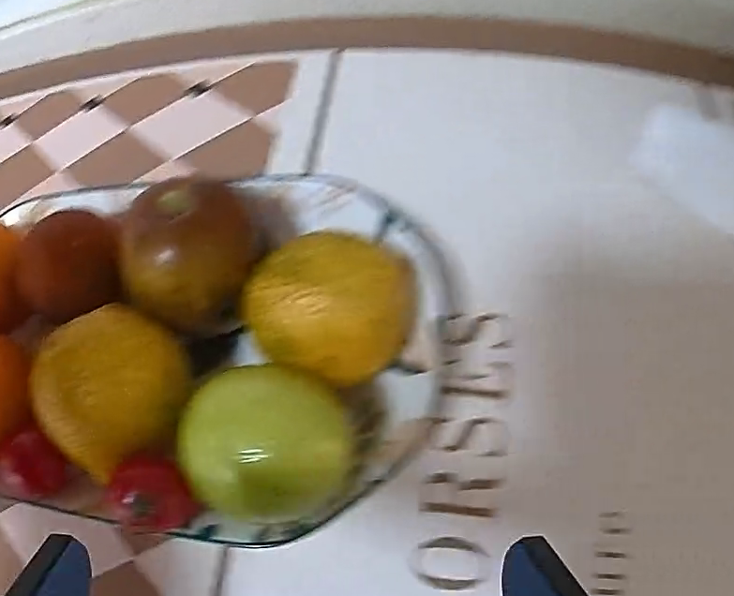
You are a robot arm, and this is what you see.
Input: Please give distance of the printed lettering at <454, 489> from the spot at pixel <80, 407>.
Output: 14.0 centimeters
Input: What's the straight distance from the spot at pixel <167, 320> over to the spot at pixel <582, 474>?
Output: 17.0 centimeters
Input: So how far away from us is the spot at pixel <167, 320> in this picture?
Output: 20.9 centimeters
Input: Estimate the true distance between the spot at pixel <632, 510> and the spot at pixel <545, 224>.
Output: 13.1 centimeters
Input: Checking: how far is the printed lettering at <454, 489> from my camera right now?
Output: 21.0 centimeters
Input: Where along the depth axis is the spot at pixel <632, 510>, counting from the camera?
Output: 19.8 centimeters
Input: If you stretched a string from the spot at pixel <172, 275> straight to the spot at pixel <412, 38>, how long would it be?
Output: 22.4 centimeters
